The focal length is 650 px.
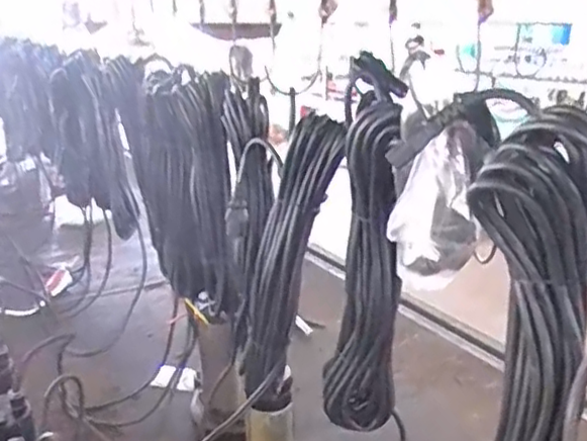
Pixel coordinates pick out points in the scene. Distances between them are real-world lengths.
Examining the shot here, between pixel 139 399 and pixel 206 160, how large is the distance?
0.565m

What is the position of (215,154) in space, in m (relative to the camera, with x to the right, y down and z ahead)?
(-0.104, -0.088, 0.874)

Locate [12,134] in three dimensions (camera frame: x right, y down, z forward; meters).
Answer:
(-0.954, -0.293, 2.222)

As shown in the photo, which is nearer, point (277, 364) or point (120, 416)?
point (277, 364)

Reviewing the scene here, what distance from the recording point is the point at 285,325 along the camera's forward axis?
0.726 meters

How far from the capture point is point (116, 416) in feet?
3.882

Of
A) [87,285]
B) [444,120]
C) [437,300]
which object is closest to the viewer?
[444,120]

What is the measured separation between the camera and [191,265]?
39.02 inches

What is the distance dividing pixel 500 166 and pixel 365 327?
27.6 cm

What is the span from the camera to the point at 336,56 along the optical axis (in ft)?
2.237

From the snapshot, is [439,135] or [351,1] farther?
[351,1]

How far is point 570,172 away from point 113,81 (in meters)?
0.930

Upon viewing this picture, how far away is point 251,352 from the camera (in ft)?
2.458

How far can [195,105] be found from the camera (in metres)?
0.872

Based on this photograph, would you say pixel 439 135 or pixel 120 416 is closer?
pixel 439 135

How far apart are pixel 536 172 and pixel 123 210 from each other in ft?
3.892

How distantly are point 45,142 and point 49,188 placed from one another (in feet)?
0.838

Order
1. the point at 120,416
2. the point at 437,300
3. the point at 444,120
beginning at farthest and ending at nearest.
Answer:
the point at 437,300 → the point at 120,416 → the point at 444,120

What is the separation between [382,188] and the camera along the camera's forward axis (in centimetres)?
57.6

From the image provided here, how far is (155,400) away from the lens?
1.216m

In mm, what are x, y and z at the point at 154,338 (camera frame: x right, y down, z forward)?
(-319, 269, 1495)

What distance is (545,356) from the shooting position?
437 mm

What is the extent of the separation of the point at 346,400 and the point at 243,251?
240 mm
